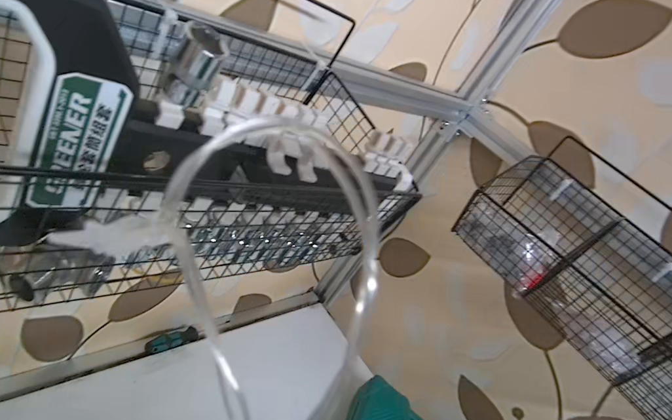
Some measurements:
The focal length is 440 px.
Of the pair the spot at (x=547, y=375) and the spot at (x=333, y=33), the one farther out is the spot at (x=547, y=375).
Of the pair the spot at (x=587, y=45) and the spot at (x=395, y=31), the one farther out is the spot at (x=587, y=45).
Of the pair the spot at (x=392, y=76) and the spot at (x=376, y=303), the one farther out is the spot at (x=376, y=303).
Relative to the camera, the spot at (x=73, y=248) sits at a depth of 198 mm.
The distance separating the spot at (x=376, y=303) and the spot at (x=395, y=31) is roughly 500 mm.
